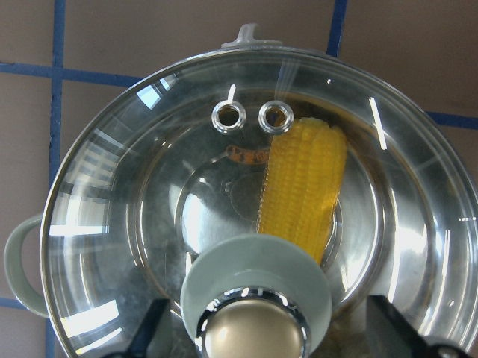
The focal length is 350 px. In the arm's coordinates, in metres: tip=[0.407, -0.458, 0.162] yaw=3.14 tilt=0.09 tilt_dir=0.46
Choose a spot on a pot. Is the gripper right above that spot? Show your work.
Pot: at (158, 182)
Spot straight below the gripper: (266, 306)
Gap right in the picture ≈ -0.078 m
Gap up in the picture ≈ 0.045 m
Picture right, in the arm's axes = (cos(yaw), sin(yaw)) = (cos(3.14), sin(3.14)) = (-1.000, 0.002)
Picture up, in the arm's axes = (-sin(yaw), cos(yaw)) = (-0.002, -1.000)
Move = gap right × picture right + gap up × picture up = -0.078 × (-1.000, 0.002) + 0.045 × (-0.002, -1.000) = (0.078, -0.045) m
New position = tip + move = (0.407, -0.458) + (0.078, -0.045) = (0.485, -0.503) m
Length of the move = √(0.078² + (-0.045)²) = 0.090 m
Lined up (within 0.02 m)? 0.090 ≥ 0.02, so no
